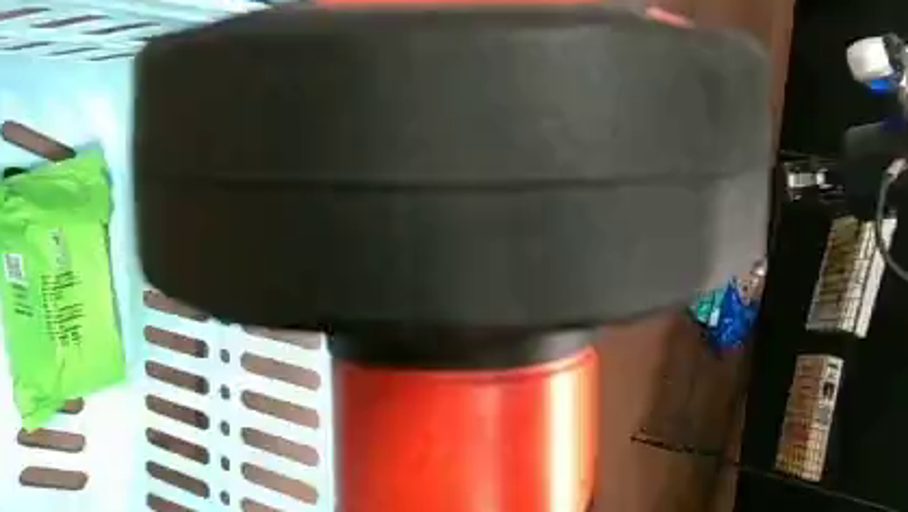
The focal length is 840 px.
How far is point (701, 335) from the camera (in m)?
1.17
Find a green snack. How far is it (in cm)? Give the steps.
Location: (48, 215)
Edge pixels: (40, 167), (80, 396)
Apparent size = √((80 − 40)² + (396 − 167)²) = 232 px
True size ≈ 11.4 cm
Distance = focal length × true size ÷ apparent size = 840 × 11.4 ÷ 232 = 41.3 cm
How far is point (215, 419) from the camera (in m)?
0.43
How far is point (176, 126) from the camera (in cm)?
8.0
